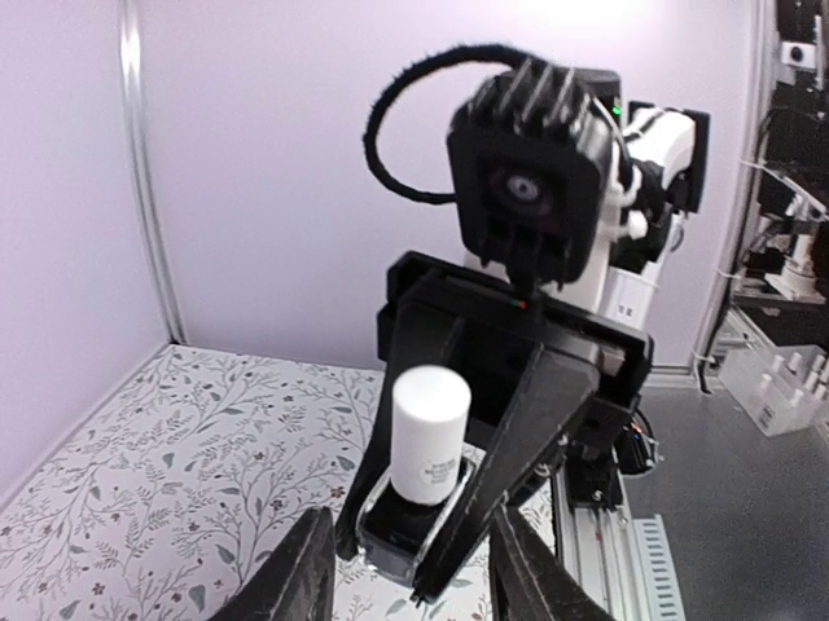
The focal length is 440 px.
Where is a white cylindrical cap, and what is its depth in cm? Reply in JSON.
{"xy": [430, 395], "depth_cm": 8.6}
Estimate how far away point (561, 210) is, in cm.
9.3
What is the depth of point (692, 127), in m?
0.357
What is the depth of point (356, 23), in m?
0.553
